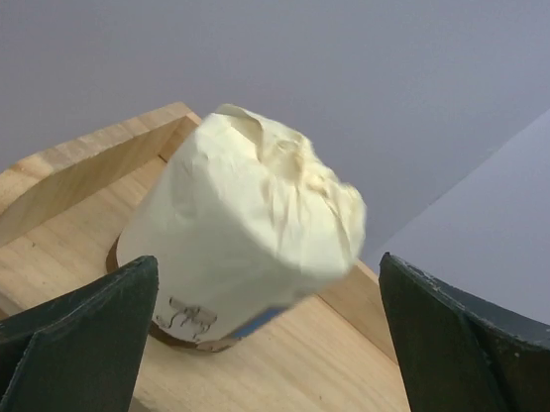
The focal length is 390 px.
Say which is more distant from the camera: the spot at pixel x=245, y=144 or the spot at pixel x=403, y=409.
spot at pixel x=403, y=409
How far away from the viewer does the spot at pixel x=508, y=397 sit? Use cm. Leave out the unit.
6.5
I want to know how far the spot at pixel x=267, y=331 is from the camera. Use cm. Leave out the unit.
29.6
